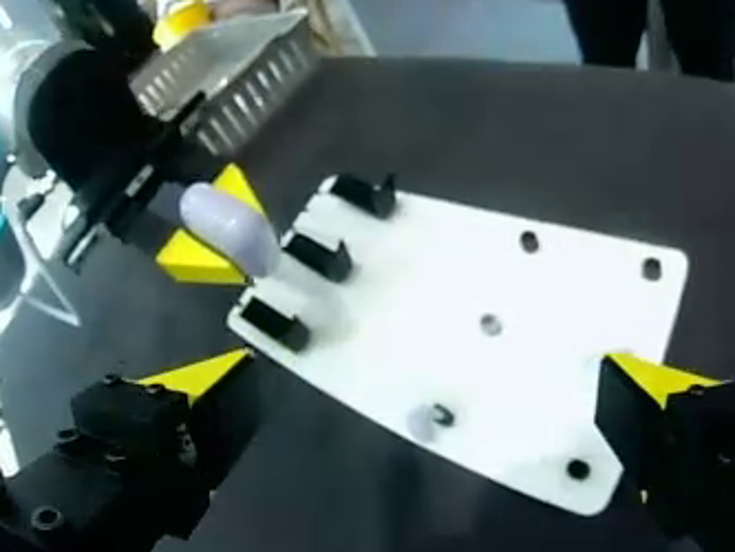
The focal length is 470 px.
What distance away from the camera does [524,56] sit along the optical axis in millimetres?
1451

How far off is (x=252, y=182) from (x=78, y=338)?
0.954ft

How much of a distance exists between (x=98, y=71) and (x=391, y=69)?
344 millimetres

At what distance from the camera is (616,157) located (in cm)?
29.1

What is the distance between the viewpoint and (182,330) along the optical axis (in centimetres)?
40.2

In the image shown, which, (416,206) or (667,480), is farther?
(416,206)

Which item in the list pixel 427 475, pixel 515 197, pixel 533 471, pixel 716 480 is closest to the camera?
pixel 716 480

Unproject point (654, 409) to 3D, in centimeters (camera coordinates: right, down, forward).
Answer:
(5.3, 2.8, 7.6)

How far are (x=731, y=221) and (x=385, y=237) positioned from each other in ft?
0.793

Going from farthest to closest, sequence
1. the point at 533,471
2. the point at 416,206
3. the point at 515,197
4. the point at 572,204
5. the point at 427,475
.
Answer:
the point at 416,206 → the point at 515,197 → the point at 572,204 → the point at 427,475 → the point at 533,471

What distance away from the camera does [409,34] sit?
1.703 m

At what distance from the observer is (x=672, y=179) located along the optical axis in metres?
0.260

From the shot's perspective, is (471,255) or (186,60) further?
(186,60)

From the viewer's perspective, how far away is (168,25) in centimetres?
127.1

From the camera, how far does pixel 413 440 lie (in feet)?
0.843

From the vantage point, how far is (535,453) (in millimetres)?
220

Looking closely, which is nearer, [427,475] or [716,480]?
[716,480]

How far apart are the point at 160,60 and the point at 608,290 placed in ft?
2.512

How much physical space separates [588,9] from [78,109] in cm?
78.6

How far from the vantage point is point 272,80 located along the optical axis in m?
0.516

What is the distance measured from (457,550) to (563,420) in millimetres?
91

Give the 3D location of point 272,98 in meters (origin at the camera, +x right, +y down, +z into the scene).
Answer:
(-0.120, -0.209, 0.530)

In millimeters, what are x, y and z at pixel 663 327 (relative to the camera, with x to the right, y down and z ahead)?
(156, 34, 216)
